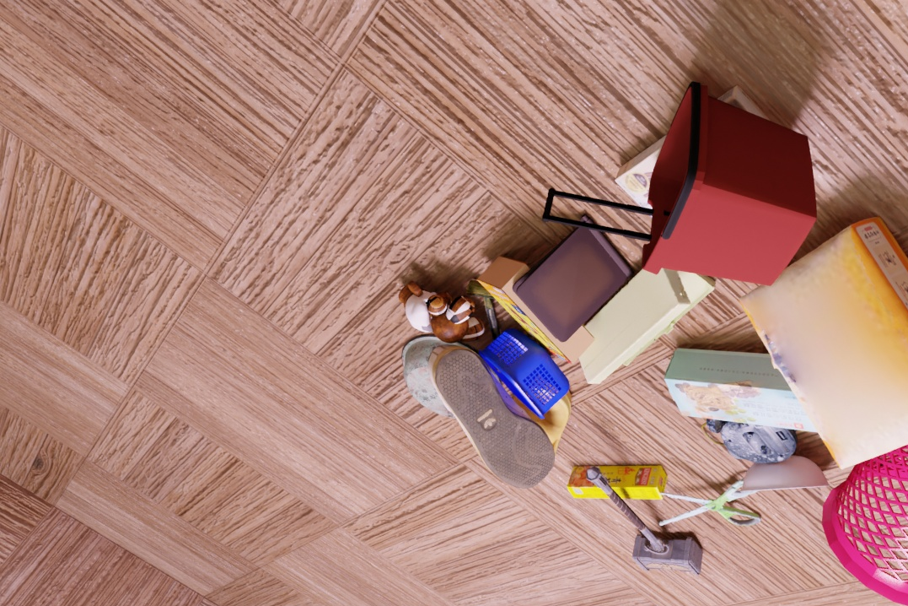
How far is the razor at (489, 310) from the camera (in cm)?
98.9
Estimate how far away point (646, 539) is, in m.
1.113
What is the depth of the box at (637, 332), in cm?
88.8
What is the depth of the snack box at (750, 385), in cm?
88.6
